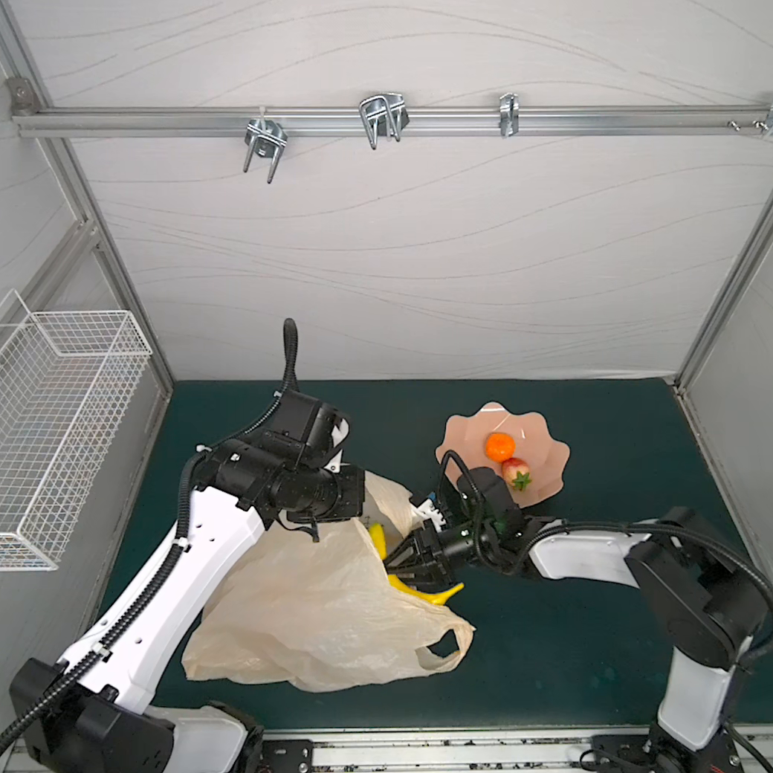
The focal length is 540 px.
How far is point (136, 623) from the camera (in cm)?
42.3
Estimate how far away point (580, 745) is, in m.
0.789
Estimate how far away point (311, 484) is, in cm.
56.6
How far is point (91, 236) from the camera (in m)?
0.955
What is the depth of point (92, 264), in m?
0.996
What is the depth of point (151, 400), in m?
1.236
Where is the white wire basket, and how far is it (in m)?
(21, 431), 0.736 m
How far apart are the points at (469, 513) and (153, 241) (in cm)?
76.5
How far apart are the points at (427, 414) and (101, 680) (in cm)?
76.3
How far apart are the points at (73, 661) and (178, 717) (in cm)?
16.5
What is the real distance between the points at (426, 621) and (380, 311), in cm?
64.9
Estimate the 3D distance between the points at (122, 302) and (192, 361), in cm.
20.8
